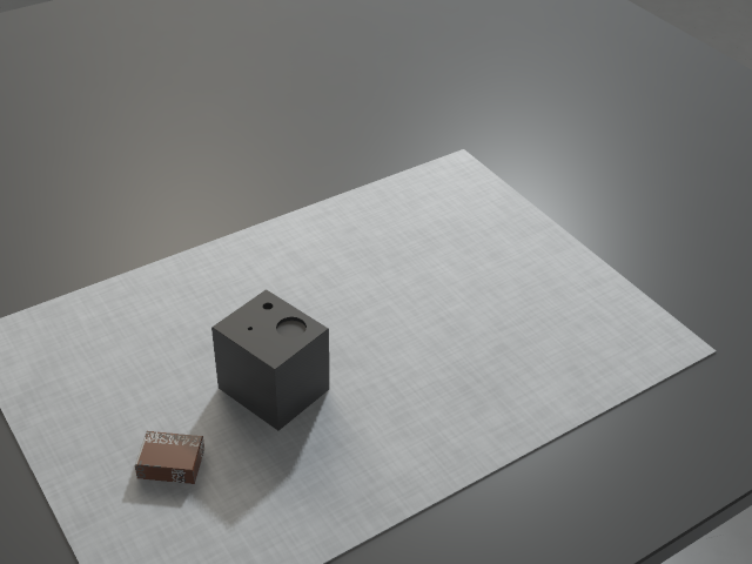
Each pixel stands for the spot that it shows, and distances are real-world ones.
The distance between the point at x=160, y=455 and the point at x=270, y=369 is 5 in.
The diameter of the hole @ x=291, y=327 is 1 in.
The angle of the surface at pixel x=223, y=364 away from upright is 0 degrees.
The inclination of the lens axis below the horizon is 41 degrees.
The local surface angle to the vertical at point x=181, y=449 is 90 degrees.
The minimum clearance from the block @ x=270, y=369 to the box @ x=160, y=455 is 2 in.
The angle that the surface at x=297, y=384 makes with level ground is 90 degrees.
